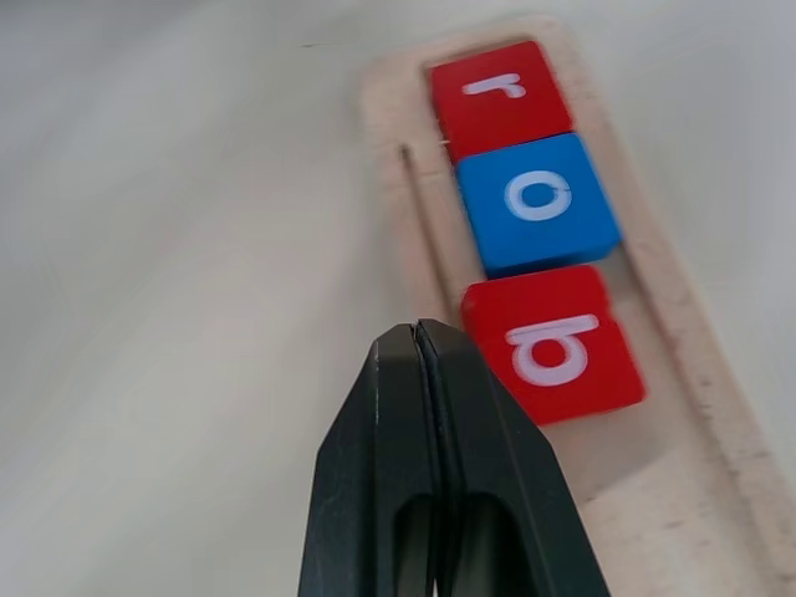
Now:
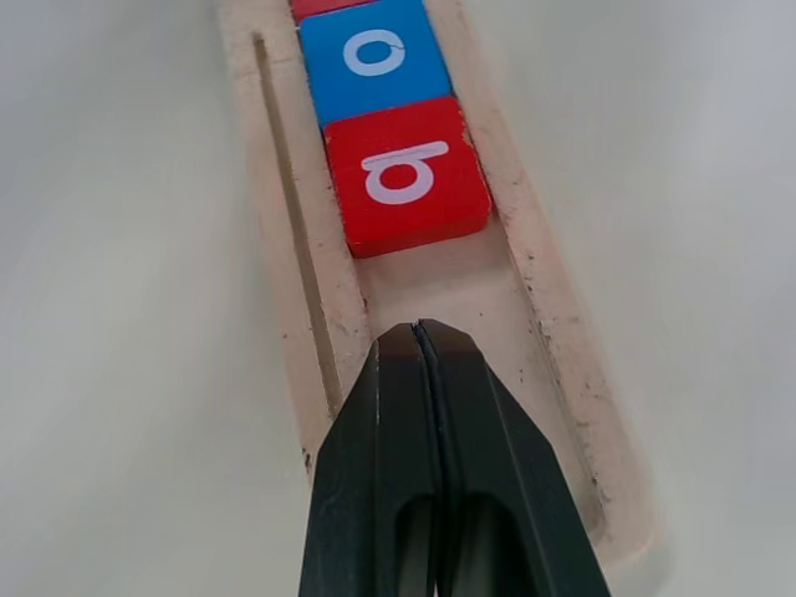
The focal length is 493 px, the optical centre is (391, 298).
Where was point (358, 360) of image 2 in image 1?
hidden
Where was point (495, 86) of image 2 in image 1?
[639, 181]
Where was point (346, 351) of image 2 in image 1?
hidden
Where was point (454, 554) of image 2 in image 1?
on the gripper
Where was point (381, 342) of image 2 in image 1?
on the gripper
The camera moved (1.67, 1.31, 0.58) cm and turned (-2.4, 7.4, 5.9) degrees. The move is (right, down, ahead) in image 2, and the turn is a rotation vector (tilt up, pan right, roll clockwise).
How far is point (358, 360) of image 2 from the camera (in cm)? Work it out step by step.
Same point in image 1: hidden, so can't triangulate
Depth by eye ≈ 10.0 cm
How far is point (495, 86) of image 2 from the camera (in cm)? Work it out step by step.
Same point in image 1: (639, 181)
Lens distortion: small
With the camera's turn undone = (639, 181) rotated by (2.4, -7.4, -5.9) degrees = (553, 145)
Shift in y = 145 − 86 = 59 px
Pixels from centre = 145 − 298 = -153 px
Depth = (focal length × move down − pixels from centre × move ahead) / shift = (493 × 1.31 − (-153) × 0.58) / 59 = (645.83 − (-88.74)) / 59 = 734.57 / 59 = 12.5 cm
